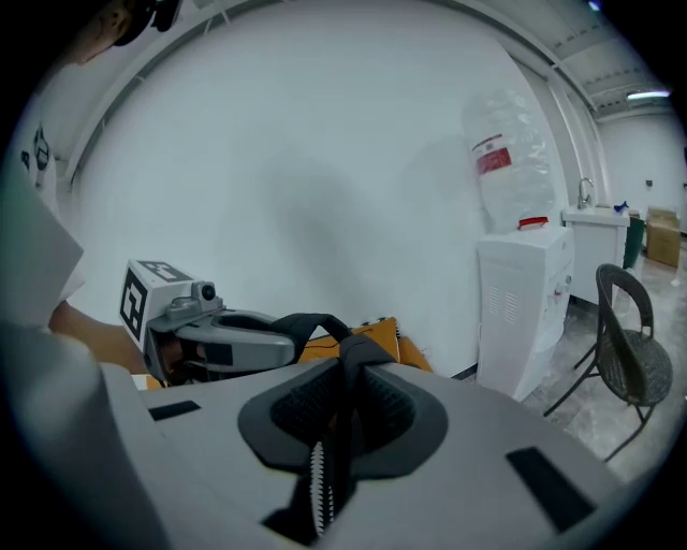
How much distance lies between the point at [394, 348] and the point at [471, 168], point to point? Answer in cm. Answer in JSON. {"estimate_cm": 77.4}
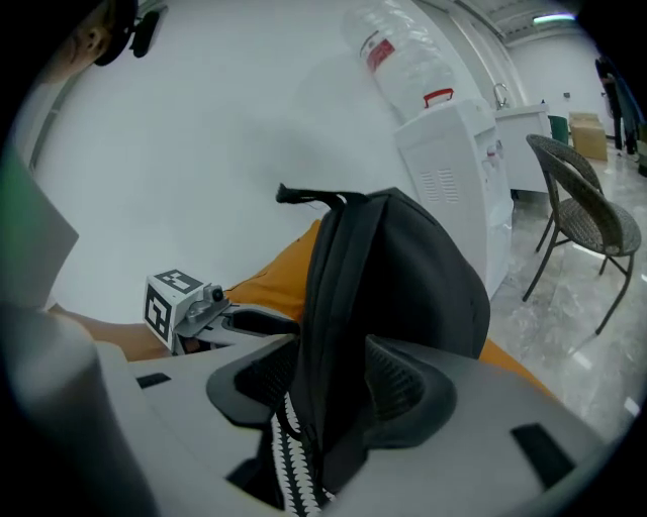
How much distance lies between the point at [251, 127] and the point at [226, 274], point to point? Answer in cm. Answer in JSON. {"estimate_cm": 53.2}
